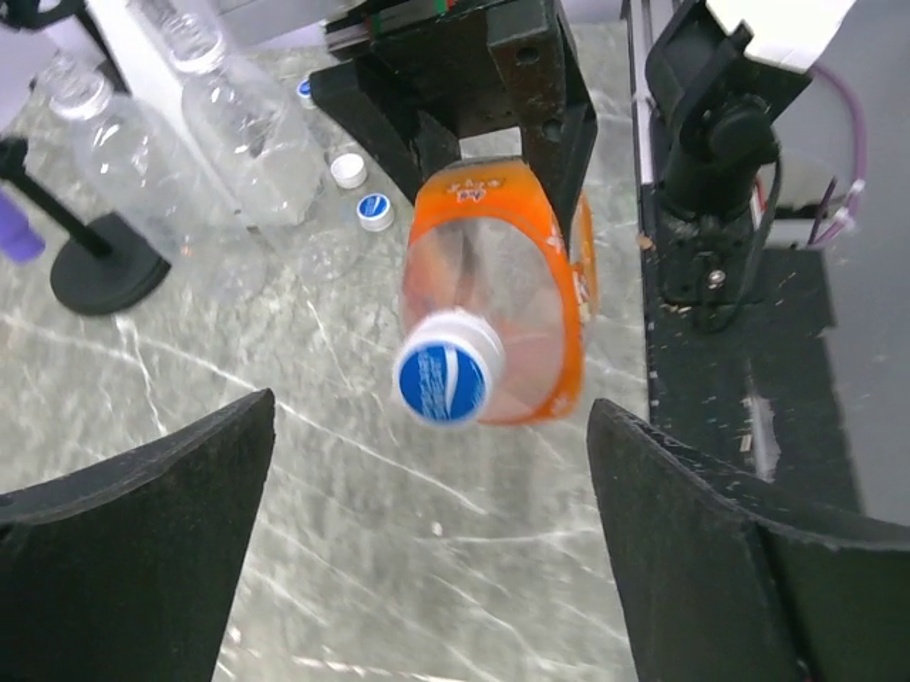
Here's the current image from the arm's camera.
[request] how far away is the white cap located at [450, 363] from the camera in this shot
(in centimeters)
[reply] 15.3 cm.
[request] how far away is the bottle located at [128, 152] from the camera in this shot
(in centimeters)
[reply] 33.0 cm.
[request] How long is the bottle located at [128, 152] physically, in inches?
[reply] 8.3 in.
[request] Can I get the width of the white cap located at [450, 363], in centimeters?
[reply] 2.8 cm.
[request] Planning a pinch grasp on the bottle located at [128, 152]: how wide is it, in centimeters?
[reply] 5.8 cm.
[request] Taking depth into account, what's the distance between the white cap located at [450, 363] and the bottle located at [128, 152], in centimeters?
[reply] 28.8 cm.
